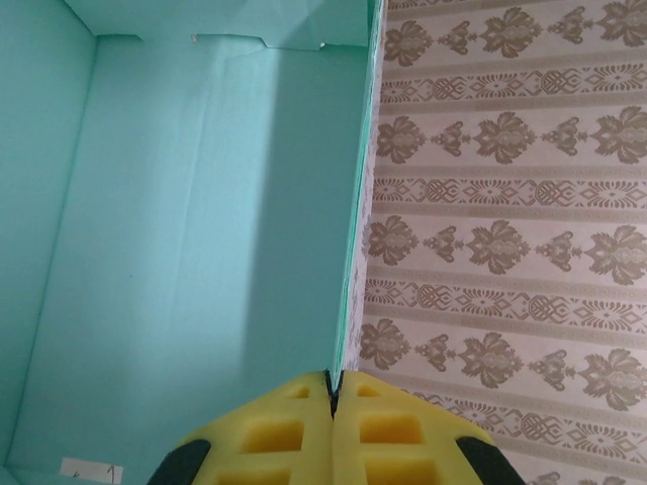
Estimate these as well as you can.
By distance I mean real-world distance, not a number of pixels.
> What distance separates the point at [588, 121] from the point at [629, 80]?
Taking depth into account, the point at [588, 121] and the point at [629, 80] are 2.5 in apart.
> What's the range from the camera to the point at [432, 117]?
The point at [432, 117] appears at a camera distance of 21.2 in.
> How far is the point at [494, 232] from the point at [463, 387]?
The real-world distance between the point at [494, 232] and the point at [463, 387] is approximately 7.9 in.
> What's the depth of the point at [513, 62] in this frame?
The depth at the point at [513, 62] is 20.1 in.
